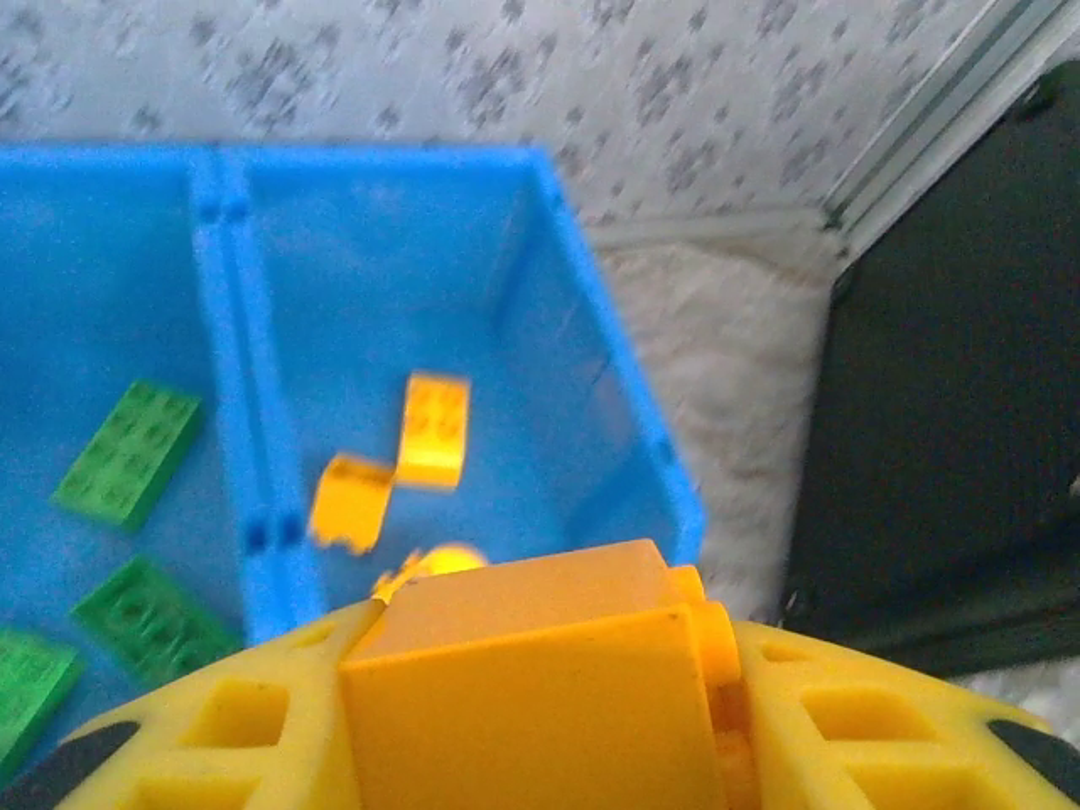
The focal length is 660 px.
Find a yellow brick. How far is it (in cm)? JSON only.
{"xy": [436, 400], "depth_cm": 34.9}
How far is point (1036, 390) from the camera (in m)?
0.249
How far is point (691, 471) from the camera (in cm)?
40.1
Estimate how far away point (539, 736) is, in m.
0.069
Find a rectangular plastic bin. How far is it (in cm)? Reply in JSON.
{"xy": [392, 262], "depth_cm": 34.6}
